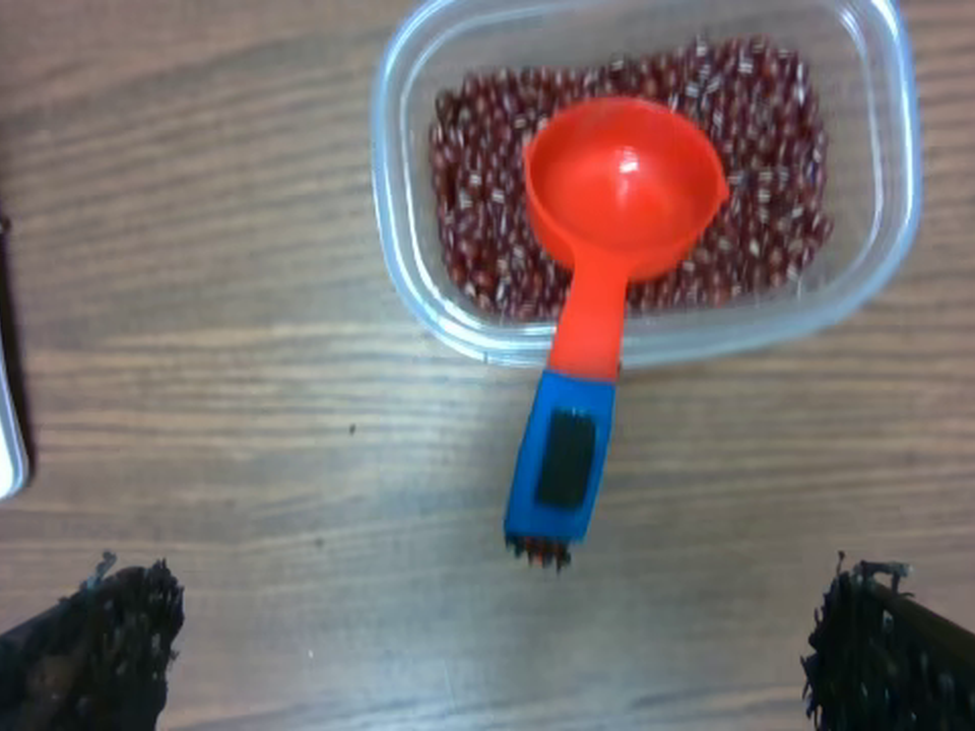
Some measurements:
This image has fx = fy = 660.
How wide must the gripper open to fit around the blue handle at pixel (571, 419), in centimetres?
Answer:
2.3
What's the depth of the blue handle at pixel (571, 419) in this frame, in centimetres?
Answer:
18.2
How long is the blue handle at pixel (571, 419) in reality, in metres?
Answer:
0.044
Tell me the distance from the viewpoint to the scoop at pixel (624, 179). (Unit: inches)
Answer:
9.4
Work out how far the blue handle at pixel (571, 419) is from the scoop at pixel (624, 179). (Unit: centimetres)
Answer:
10.3
